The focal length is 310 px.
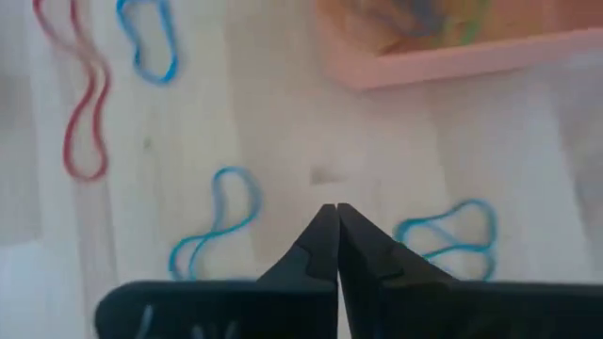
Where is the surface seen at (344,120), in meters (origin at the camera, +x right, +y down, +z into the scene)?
(0.032, -0.036, 0.220)

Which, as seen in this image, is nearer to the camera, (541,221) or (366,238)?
(366,238)

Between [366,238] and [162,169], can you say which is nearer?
[366,238]

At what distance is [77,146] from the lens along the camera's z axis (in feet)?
0.685

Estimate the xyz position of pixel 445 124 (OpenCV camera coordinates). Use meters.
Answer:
(0.107, -0.033, 0.223)

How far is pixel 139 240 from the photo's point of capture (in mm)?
205

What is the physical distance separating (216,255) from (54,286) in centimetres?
10.8

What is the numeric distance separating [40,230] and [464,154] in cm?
30.0

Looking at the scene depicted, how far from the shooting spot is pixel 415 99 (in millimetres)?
224

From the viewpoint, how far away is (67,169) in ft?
0.680

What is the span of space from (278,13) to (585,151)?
0.252 metres

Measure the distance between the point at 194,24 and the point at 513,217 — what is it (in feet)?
0.890

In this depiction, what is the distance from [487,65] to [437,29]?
0.178ft

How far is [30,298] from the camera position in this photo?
19.8 centimetres

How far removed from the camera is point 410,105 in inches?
8.78

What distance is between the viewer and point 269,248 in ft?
0.685

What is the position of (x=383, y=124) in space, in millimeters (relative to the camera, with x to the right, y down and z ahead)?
(61, -32, 221)

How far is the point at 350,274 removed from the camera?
78 millimetres

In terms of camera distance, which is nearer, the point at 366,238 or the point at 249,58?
the point at 366,238

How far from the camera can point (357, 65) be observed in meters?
0.223
